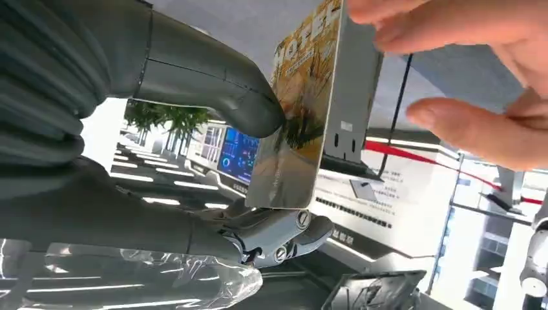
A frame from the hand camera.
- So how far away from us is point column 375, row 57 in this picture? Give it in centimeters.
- 115.2 cm
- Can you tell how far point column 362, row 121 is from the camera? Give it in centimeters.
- 110.5 cm
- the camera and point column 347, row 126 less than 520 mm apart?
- no
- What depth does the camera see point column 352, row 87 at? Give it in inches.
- 41.9 in
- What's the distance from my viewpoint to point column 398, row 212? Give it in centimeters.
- 472.3 cm
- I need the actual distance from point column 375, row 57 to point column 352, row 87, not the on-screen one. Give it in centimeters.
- 21.0 cm
